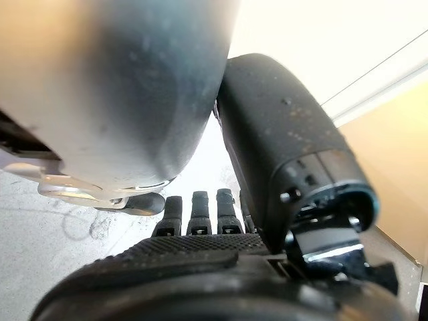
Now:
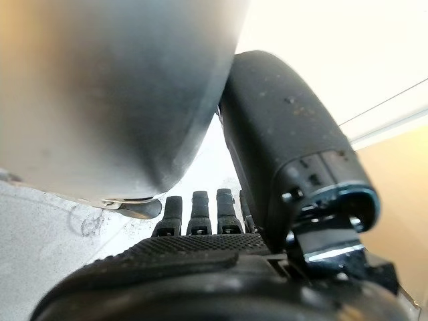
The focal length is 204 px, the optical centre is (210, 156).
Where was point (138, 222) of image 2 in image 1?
[144, 219]
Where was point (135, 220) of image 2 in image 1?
[141, 217]
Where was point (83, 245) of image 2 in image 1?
[94, 248]
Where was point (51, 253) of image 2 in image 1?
[64, 260]
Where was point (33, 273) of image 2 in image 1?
[49, 281]
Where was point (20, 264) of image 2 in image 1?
[35, 274]
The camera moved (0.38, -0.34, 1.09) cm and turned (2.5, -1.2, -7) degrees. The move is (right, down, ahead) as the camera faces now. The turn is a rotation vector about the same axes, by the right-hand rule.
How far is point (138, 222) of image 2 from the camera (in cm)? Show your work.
Match in image 1: (144, 219)
Lens distortion: small
With the camera's turn undone = (144, 219) rotated by (-2.5, 1.2, 7) degrees = (140, 220)
Parallax in x = 140 − 138 = 2 px, too small to triangulate
Estimated depth ≈ 68.3 cm
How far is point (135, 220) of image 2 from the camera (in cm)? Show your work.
Match in image 1: (141, 217)
Lens distortion: small
With the camera's turn undone = (141, 217) rotated by (-2.5, 1.2, 7) degrees = (137, 218)
Parallax in x = 137 − 135 = 2 px, too small to triangulate
Estimated depth ≈ 68.2 cm
